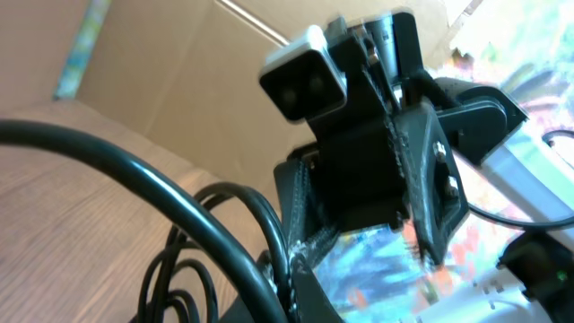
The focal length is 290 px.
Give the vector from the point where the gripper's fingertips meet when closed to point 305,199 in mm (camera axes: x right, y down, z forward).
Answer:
(11, -12, 70)

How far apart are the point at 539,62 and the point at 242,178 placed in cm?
88.8

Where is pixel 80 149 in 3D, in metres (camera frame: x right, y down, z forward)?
(-0.047, -0.003, 0.065)

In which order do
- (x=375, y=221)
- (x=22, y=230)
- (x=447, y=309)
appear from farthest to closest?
1. (x=22, y=230)
2. (x=447, y=309)
3. (x=375, y=221)

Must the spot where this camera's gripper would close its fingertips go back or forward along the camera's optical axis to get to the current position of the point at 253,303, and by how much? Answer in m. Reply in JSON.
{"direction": "back", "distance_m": 0.035}

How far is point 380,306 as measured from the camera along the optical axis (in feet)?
3.59

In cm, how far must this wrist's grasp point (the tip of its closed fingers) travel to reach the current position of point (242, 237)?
64.4

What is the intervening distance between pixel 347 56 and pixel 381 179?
0.267ft

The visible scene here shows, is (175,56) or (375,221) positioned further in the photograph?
(175,56)

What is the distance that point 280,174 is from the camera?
7.35 inches

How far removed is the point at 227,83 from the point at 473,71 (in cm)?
67.4

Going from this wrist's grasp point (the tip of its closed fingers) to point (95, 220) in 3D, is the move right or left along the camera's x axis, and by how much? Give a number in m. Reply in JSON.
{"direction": "left", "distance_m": 0.341}

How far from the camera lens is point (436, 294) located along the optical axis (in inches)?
42.25

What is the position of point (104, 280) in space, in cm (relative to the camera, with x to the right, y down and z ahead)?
(-27.6, 17.8, 43.4)

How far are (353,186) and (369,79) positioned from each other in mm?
70

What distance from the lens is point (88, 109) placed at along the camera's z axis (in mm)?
785

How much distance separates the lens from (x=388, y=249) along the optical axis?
1.01 meters

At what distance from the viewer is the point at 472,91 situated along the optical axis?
0.784ft

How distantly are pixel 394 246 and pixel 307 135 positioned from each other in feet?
1.67

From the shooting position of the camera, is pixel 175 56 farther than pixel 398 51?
Yes

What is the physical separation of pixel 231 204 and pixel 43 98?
524 millimetres

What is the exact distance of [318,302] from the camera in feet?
0.20

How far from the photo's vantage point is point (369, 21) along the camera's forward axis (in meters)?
0.22

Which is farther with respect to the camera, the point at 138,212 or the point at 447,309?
the point at 138,212

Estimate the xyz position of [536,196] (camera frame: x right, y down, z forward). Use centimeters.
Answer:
(24.3, 3.4, 28.1)

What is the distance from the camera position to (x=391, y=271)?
3.407 ft

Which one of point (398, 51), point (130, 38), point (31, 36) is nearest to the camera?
point (398, 51)
